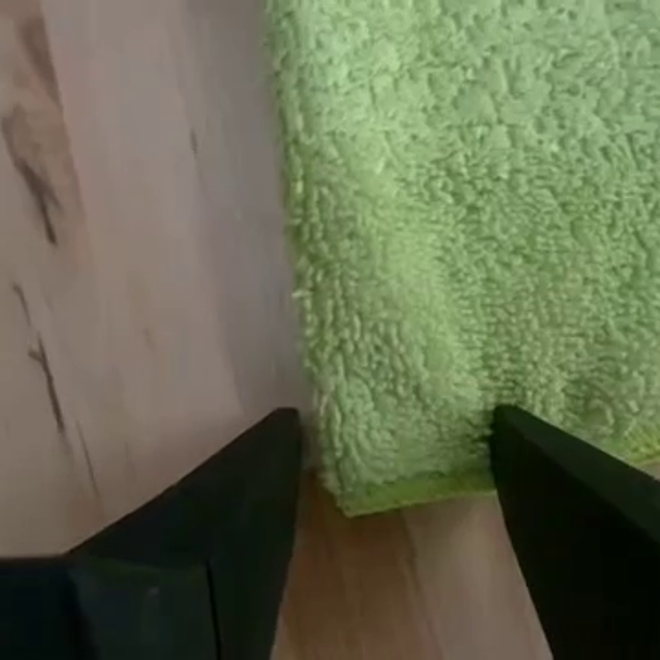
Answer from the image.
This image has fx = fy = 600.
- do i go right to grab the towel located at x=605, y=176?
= Yep.
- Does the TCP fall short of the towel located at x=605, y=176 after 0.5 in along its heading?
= Yep.
